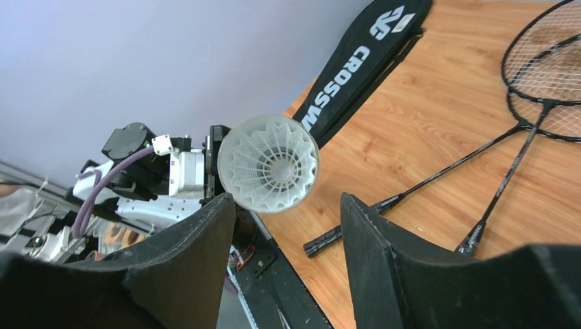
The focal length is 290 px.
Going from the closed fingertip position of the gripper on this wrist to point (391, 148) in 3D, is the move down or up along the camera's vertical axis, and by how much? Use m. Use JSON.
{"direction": "up", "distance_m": 0.047}

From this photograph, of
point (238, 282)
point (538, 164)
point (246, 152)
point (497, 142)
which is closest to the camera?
point (246, 152)

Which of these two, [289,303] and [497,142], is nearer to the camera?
[497,142]

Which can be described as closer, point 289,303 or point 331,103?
point 289,303

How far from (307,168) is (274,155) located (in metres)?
0.03

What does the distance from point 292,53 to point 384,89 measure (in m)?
0.31

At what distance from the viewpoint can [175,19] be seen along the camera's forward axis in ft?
2.20

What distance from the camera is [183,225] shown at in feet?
0.33

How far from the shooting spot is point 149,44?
670mm

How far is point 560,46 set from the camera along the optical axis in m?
0.48

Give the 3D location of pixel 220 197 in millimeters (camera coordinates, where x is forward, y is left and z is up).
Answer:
(135, 31, -16)

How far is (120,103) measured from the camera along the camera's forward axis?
2.290 feet

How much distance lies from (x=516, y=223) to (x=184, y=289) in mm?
476

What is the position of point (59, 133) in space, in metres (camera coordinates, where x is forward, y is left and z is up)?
(0.665, 0.522, 0.068)

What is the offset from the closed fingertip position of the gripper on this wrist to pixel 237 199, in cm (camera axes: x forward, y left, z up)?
(4.4, 2.7, -0.6)

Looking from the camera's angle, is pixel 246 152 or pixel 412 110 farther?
pixel 412 110

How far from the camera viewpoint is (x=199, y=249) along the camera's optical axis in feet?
0.30

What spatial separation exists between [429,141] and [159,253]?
22.03 inches

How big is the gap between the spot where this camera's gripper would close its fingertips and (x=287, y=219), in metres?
0.51

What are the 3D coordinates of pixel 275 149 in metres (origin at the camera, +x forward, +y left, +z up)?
(0.199, 0.008, 0.009)

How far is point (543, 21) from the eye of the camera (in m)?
0.52

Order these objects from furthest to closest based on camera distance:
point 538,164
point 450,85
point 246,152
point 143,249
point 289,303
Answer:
point 450,85 → point 289,303 → point 538,164 → point 246,152 → point 143,249

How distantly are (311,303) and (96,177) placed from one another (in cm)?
42.8

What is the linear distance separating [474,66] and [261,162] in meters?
0.57

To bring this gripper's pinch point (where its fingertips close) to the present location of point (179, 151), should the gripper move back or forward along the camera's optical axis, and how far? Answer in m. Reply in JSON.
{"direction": "forward", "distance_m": 0.171}

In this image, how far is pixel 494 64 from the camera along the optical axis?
21.63 inches

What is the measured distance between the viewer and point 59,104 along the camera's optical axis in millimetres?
641
